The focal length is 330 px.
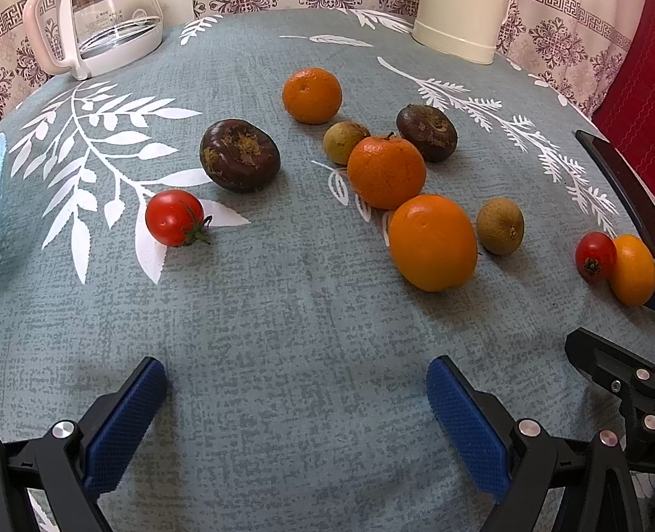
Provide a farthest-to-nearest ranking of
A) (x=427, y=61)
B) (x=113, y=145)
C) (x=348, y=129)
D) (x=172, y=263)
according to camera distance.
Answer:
(x=427, y=61) → (x=113, y=145) → (x=348, y=129) → (x=172, y=263)

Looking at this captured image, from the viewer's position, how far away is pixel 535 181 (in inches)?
7.47

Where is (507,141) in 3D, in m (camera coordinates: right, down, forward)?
(0.145, -0.097, 0.216)

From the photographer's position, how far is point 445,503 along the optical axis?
8.3 centimetres

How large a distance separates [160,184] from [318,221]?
0.309ft

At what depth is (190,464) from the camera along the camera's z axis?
0.09 meters

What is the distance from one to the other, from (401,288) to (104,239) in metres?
0.15

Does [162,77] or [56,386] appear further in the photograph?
[162,77]

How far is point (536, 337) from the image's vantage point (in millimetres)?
123

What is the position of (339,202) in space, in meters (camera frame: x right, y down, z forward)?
(0.007, -0.032, 0.162)

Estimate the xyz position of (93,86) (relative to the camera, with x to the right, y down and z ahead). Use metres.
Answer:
(-0.258, -0.208, 0.254)

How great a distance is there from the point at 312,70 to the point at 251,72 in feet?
0.33

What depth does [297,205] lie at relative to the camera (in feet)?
0.52

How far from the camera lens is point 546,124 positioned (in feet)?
0.85

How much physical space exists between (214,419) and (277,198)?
4.28 inches

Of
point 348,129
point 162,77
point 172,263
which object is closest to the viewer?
point 172,263

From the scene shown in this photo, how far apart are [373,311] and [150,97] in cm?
25.8

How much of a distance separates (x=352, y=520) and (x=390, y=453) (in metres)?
0.03

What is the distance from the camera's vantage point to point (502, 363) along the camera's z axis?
115 millimetres

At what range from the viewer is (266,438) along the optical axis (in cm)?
9.4

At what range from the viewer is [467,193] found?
0.579ft

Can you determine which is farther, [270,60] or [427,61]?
[427,61]
